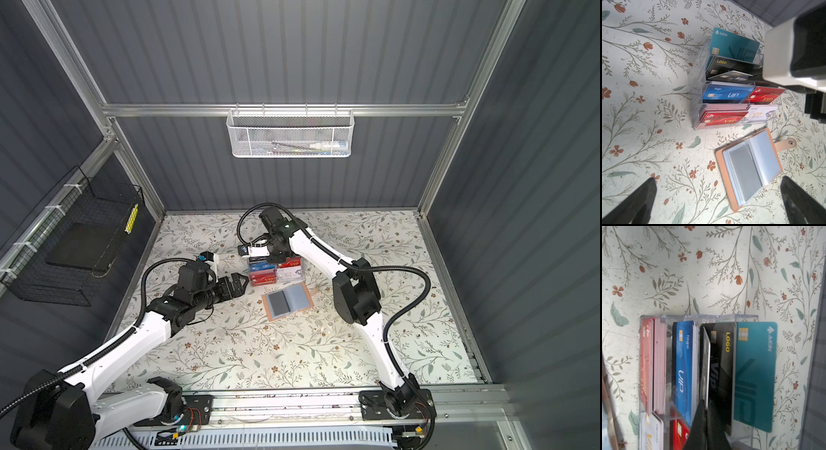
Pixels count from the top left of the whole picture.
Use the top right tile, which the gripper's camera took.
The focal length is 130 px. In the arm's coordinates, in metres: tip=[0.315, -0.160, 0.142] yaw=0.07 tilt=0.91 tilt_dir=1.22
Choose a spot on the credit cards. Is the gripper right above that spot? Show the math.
Credit cards: pixel (727, 95)
Where the gripper would land: (678, 171)
Offset right in the picture ~ 0.061 m
Offset up in the picture ~ 0.116 m
Picture right, in the arm's axes = (cos(yaw), sin(yaw)) = (cos(0.07), sin(0.07)) = (0.998, 0.070)
Picture up, in the arm's axes = (-sin(yaw), cos(yaw)) = (-0.070, 0.998)
Move = offset right * picture right + offset up * picture up = 0.061 * (0.998, 0.070) + 0.116 * (-0.070, 0.998) = (0.053, 0.120) m
New position = tip + move = (0.315, -0.160) + (0.053, 0.120) = (0.368, -0.040) m
Length of the move = sqrt(0.053**2 + 0.120**2) = 0.131 m
Lined up (within 0.02 m)? 0.131 >= 0.02, so no
